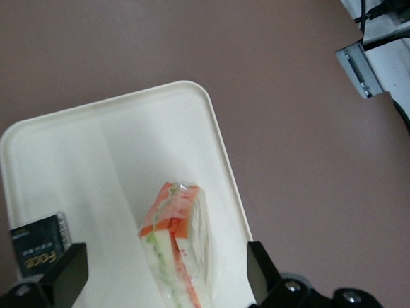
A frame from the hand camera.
(1) Horizontally speaking, is the cream-beige tray at pixel (85, 158) right of the tool tip? Reply YES or NO.
Solution: NO
(2) How would the gripper need to translate, in its own coordinates, for its tips to touch the small black box at pixel (39, 244)?
Solution: left by 15.0 centimeters, down by 6.4 centimeters, forward by 12.7 centimeters
(3) The cream-beige tray at pixel (85, 158): how far above or below the gripper axis, as the wrist camera sees it?
Solution: up by 2.1 centimeters
